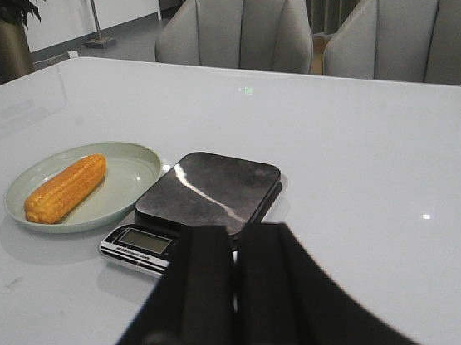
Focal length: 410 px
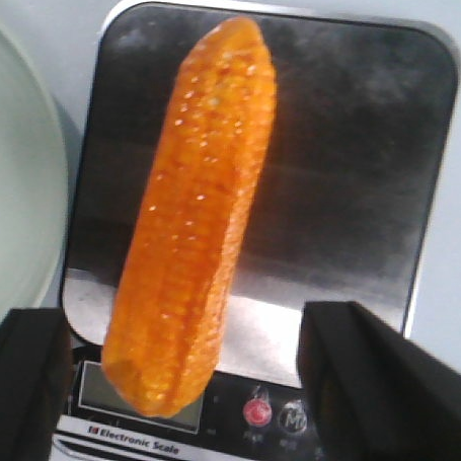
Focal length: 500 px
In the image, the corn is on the left.
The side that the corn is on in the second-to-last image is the left.
